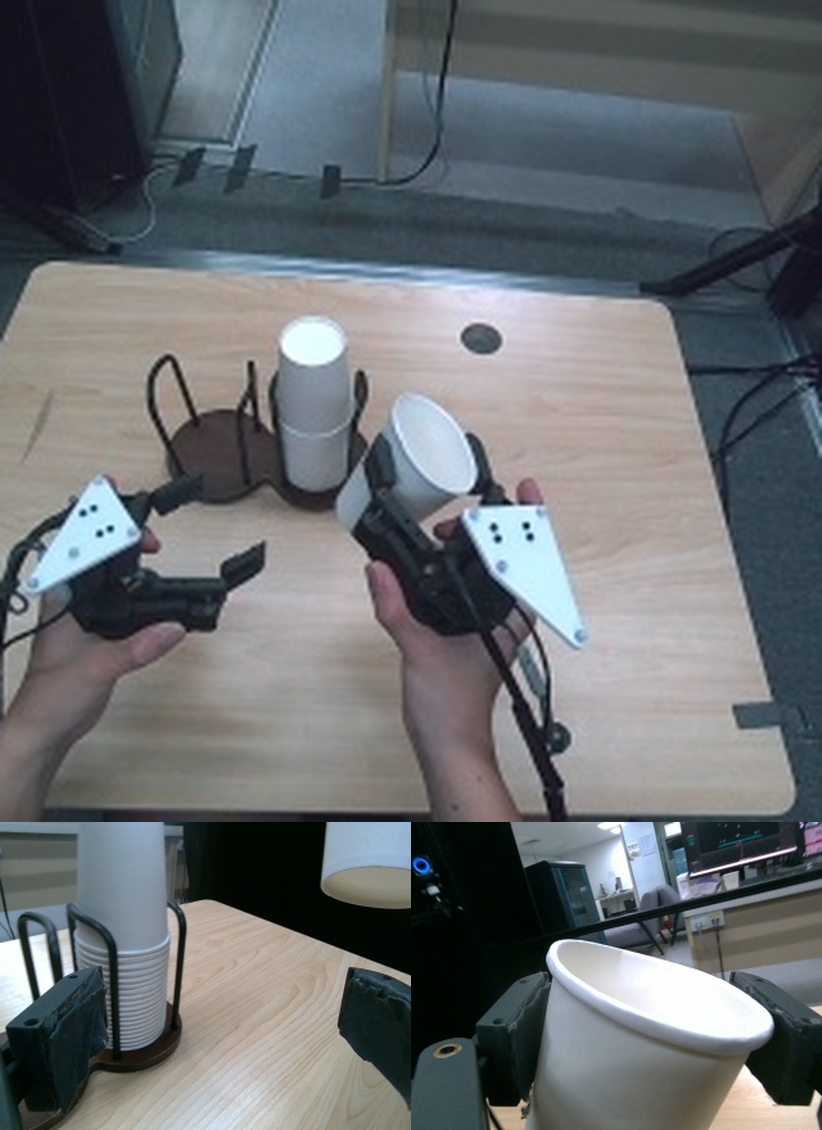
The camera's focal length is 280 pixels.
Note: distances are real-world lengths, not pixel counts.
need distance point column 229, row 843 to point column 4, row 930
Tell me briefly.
Looks like 1.17 metres.

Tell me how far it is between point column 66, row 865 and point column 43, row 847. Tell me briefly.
About 0.13 metres, straight-line.

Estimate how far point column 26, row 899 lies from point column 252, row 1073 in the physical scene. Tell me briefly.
1.49 metres

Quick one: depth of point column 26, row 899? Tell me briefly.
1.33 metres from the camera.

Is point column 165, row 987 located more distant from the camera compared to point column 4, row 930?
no

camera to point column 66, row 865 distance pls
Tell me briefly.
I'd estimate 1.40 metres.

